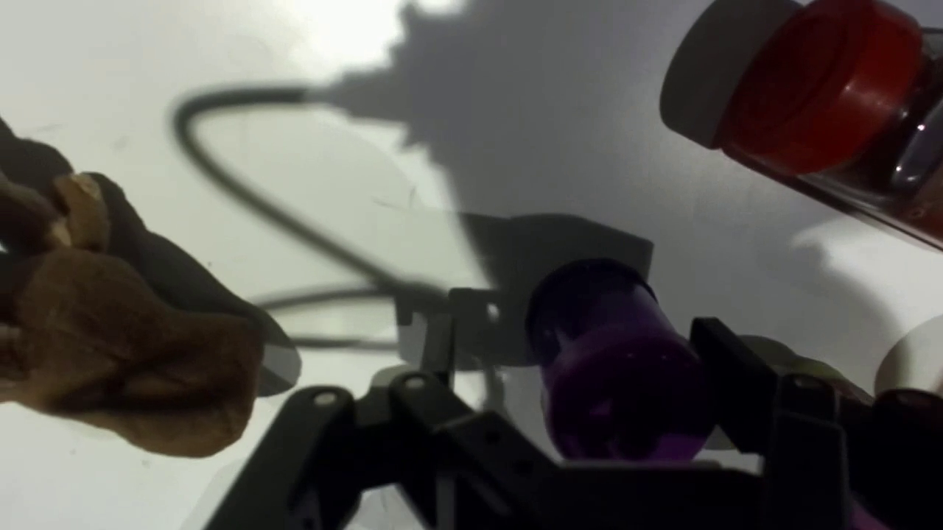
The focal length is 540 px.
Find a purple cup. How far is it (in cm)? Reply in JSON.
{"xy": [627, 396], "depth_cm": 13.8}
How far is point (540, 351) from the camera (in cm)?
17.4
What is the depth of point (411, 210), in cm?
17.8
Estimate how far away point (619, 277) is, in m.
0.175
